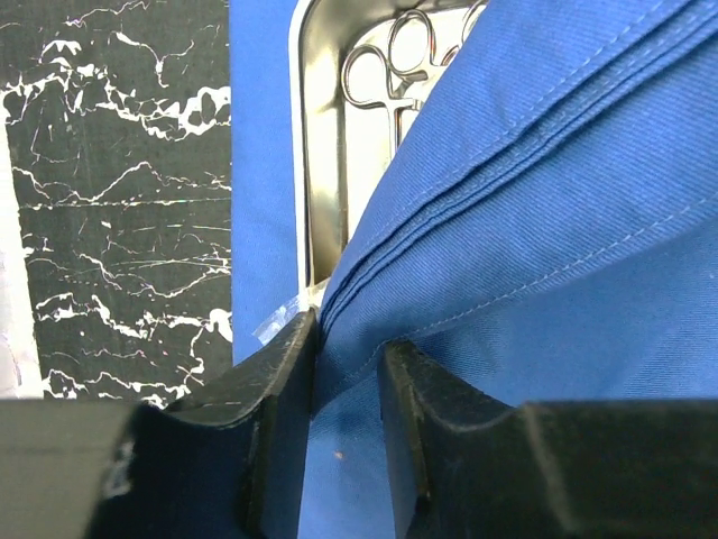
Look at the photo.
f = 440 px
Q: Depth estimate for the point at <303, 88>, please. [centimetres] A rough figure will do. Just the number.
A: 19
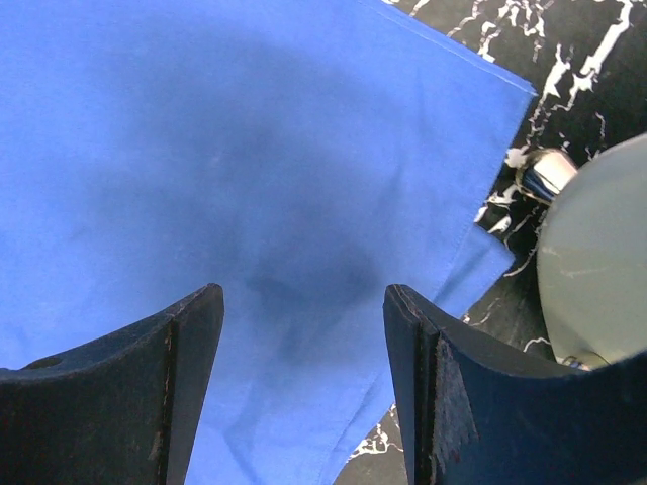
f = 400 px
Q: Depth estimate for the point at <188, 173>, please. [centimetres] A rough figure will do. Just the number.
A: 16
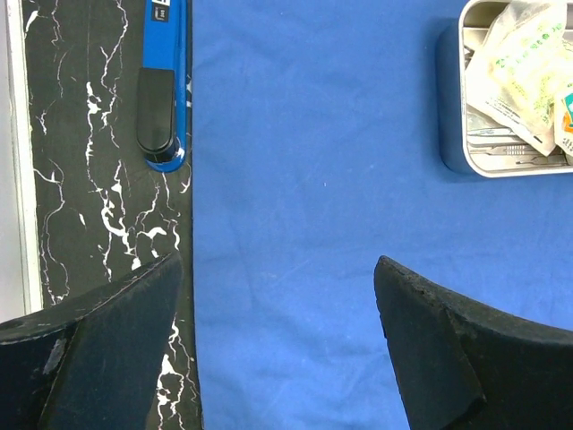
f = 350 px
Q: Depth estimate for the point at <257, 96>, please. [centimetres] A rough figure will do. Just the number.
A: 31
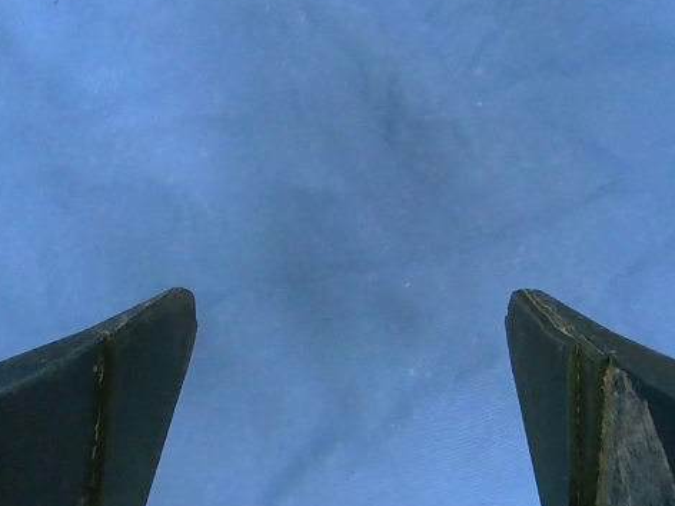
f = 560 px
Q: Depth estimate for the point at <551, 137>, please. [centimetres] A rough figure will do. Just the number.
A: 21
